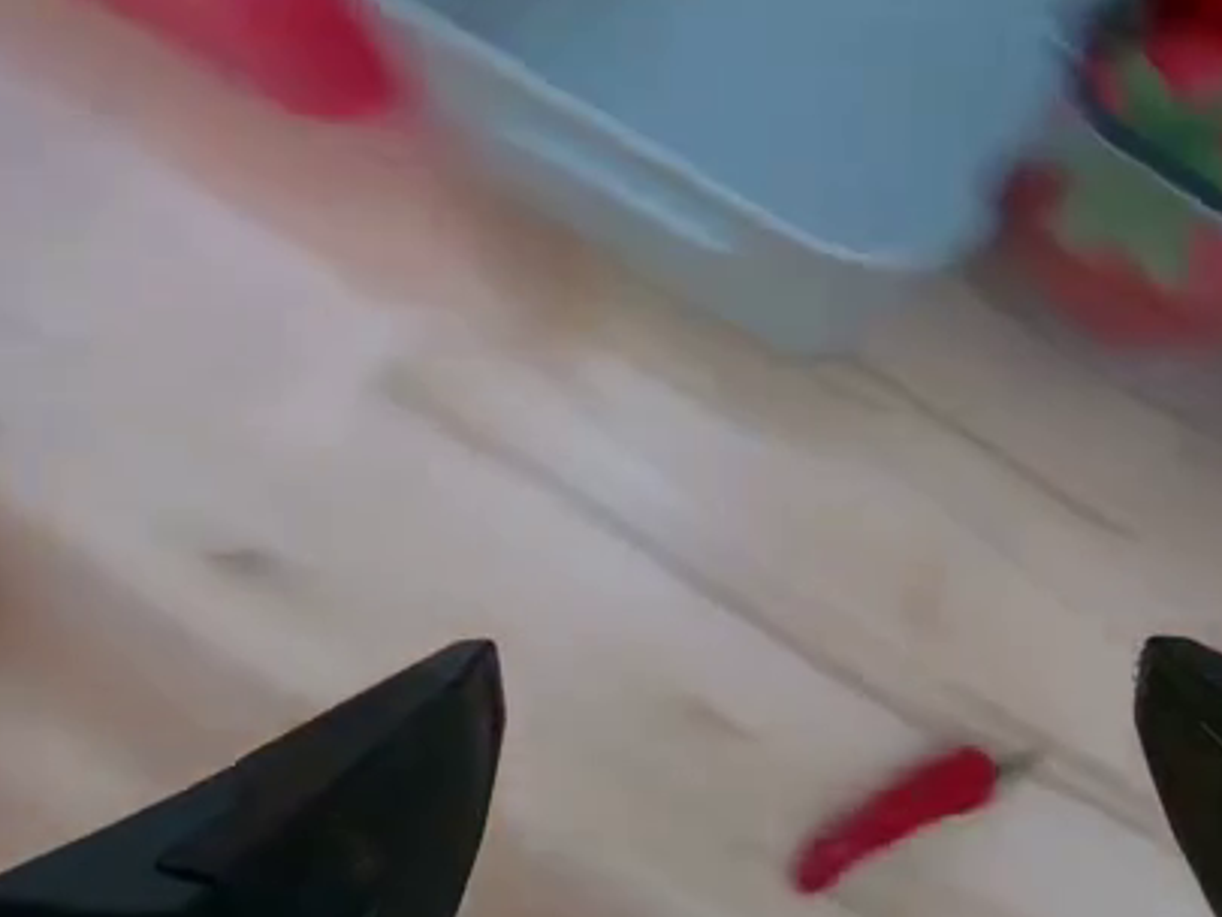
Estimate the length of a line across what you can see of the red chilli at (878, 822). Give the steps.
Actual size ≈ 5.6 cm
Edges: (791, 869), (994, 761)
Size in the image = sqrt((994 - 791)^2 + (869 - 761)^2) = 230 px
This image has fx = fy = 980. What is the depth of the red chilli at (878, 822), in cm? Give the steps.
Depth = focal length * actual size / size in the image = 980 * 5.6 / 230 = 23.9 cm
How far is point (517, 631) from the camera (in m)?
0.240
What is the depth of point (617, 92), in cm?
25.9
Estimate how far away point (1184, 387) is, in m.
0.264
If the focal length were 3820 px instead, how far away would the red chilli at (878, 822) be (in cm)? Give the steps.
Depth = focal length * actual size / size in the image = 3820 * 5.6 / 230 = 93.0 cm
